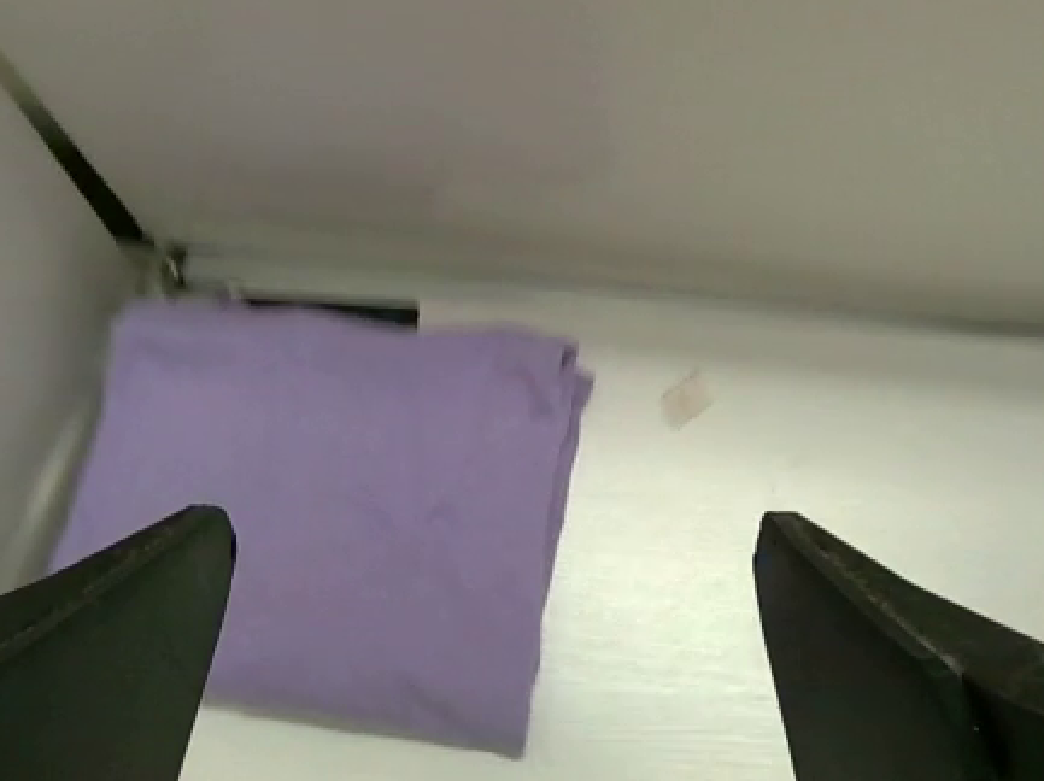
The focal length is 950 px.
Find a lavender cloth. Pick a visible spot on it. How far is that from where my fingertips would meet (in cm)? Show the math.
Where the fingertips would meet: pixel (487, 530), depth: about 14.9 cm
Lavender cloth: pixel (386, 464), depth: about 50.5 cm
Forward = object depth - fingertip depth = 50.5 - 14.9 = 35.6 cm
Right of the fingertips: about -6.6 cm
Down from the fingertips: about 0.5 cm
Total distance = sqrt(forward^2 + right^2 + down^2) = sqrt(35.6^2 + (-6.6)^2 + 0.5^2) = 36.2 cm
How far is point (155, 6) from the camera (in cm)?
38.7
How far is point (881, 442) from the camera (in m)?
0.52
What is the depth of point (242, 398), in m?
0.53
